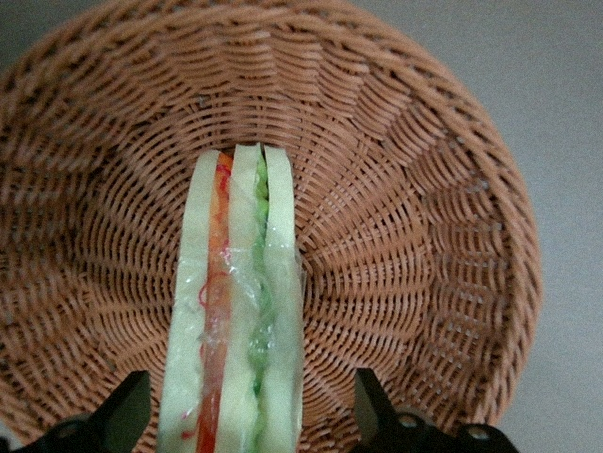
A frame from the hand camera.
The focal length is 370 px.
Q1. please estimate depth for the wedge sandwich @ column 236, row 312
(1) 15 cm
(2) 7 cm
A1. (1)

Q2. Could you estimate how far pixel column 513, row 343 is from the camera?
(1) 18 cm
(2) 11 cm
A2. (1)

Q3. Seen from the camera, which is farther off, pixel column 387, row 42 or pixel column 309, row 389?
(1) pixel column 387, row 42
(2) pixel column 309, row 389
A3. (2)

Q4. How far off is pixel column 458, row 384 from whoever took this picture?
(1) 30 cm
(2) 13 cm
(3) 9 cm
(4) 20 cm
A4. (4)

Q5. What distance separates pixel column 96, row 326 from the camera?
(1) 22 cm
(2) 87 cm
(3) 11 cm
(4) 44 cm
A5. (1)

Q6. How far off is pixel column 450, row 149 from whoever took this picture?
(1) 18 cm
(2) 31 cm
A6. (1)

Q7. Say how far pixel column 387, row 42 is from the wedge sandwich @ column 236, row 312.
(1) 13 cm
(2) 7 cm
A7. (1)

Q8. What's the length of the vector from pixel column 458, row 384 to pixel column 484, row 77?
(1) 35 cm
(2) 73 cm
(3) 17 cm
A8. (3)

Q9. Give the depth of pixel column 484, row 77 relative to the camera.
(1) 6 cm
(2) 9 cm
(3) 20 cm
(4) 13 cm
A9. (3)

